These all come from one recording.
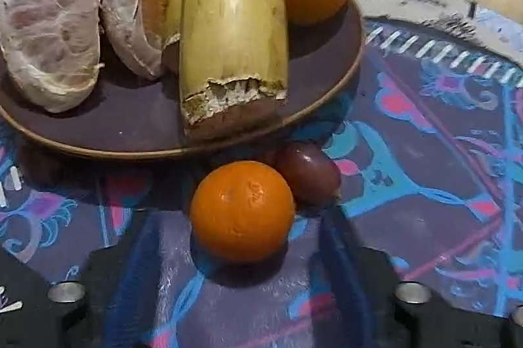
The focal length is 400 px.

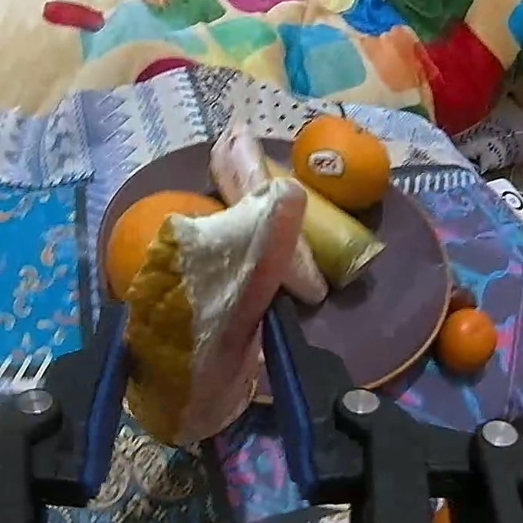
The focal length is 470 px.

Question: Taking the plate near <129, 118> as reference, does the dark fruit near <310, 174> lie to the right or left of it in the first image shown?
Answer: right

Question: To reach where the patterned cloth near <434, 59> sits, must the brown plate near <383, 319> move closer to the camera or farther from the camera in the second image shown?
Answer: farther

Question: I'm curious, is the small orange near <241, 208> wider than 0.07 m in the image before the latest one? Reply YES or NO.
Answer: NO

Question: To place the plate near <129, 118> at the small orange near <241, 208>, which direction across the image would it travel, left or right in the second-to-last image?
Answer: right

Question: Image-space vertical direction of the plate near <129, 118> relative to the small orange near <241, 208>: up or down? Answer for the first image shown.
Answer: up

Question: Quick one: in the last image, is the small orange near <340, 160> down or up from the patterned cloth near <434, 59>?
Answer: down

